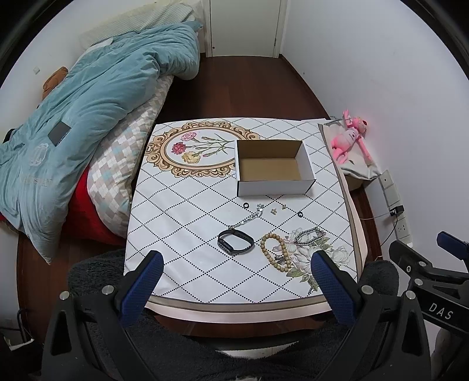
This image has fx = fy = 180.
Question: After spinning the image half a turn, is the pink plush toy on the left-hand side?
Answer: Yes

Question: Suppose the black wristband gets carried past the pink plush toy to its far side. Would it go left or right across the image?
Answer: Right

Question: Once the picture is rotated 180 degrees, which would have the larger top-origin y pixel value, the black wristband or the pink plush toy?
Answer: The pink plush toy

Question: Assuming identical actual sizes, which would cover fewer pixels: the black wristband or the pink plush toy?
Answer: The pink plush toy

